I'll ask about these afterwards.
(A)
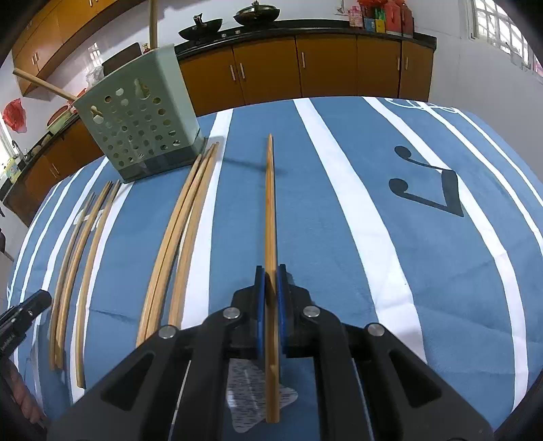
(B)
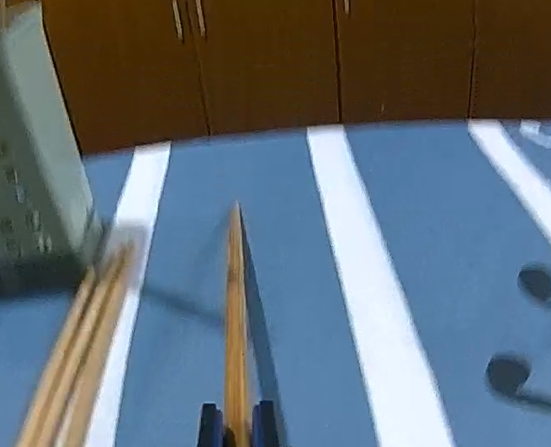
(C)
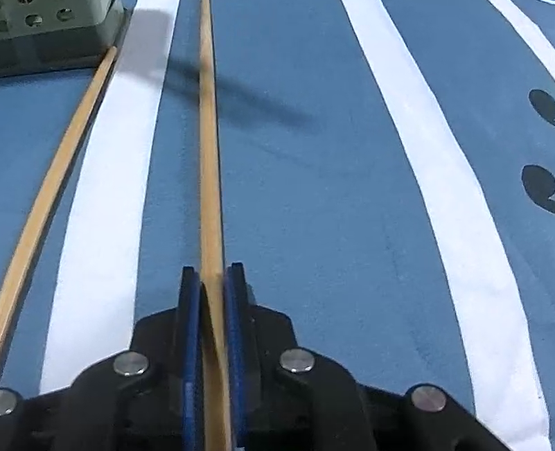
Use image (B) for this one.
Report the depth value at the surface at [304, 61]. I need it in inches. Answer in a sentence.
The distance between the lens and the surface at [304, 61] is 54.3 in.
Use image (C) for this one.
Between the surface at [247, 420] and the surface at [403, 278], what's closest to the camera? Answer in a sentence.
Between the surface at [247, 420] and the surface at [403, 278], the lens is nearest to the surface at [247, 420].
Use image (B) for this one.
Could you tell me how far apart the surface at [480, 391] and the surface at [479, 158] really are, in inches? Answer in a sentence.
The surface at [479, 158] lies at a distance from the surface at [480, 391] of about 8.2 in.
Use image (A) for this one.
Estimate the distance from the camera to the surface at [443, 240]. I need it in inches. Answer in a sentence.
The range from the camera to the surface at [443, 240] is 4.8 in.
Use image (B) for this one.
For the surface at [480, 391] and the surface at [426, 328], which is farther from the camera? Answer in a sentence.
Out of the surface at [480, 391] and the surface at [426, 328], the one further from the camera is the surface at [426, 328].
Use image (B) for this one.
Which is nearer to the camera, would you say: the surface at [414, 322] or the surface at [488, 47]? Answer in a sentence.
Comparing how far the surface at [414, 322] and the surface at [488, 47] are from the camera, the nearer is the surface at [414, 322].
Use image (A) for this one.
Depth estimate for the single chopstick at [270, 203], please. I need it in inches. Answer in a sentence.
The camera is separated from the single chopstick at [270, 203] by 6.5 in.
